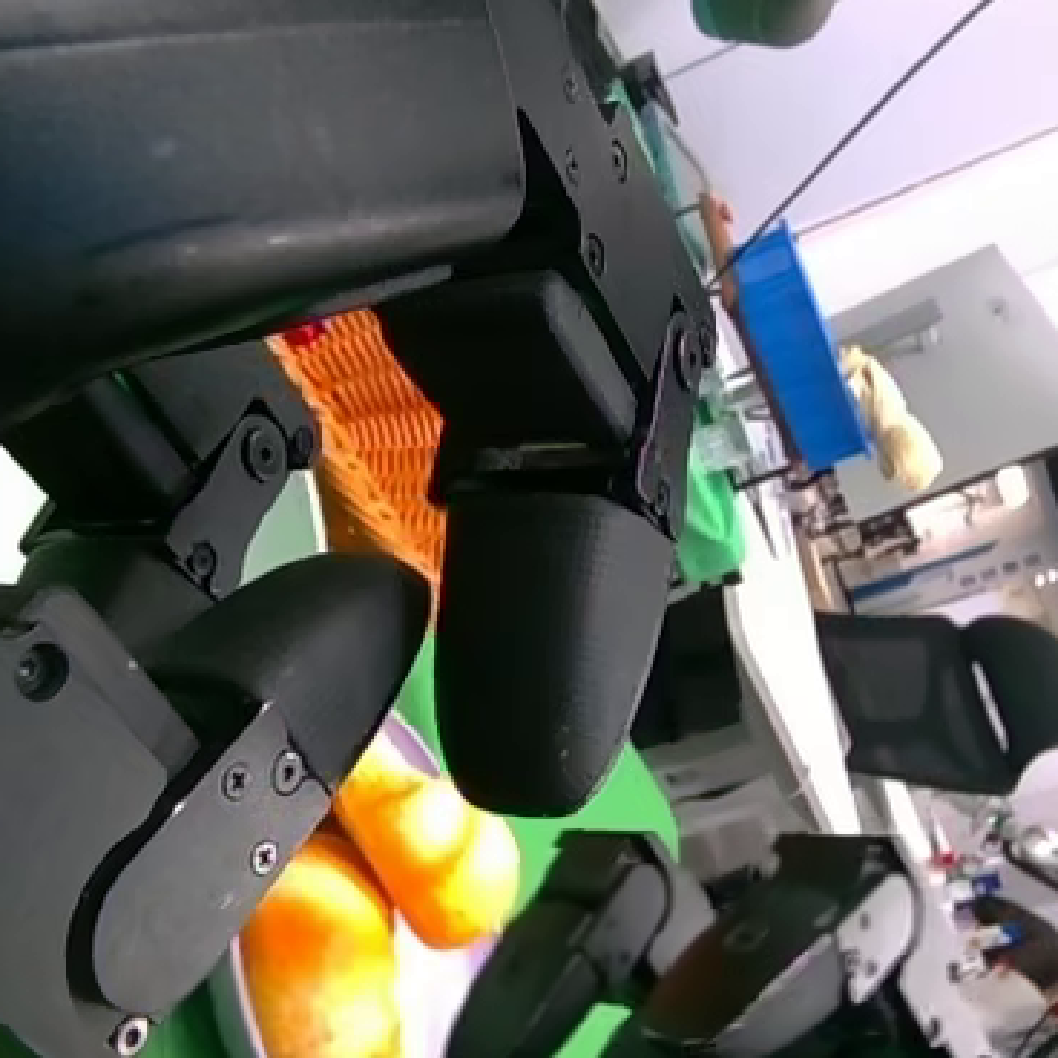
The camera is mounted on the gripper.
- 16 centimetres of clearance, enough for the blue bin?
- Yes.
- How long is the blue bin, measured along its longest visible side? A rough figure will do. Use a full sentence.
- The real-world length of the blue bin comes to approximately 26 centimetres.
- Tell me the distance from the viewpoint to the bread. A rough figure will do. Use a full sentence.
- The camera sees the bread at a depth of 37 centimetres.
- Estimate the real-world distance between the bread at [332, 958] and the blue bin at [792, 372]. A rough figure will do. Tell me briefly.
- Straight-line distance, the bread to the blue bin: 92 centimetres.
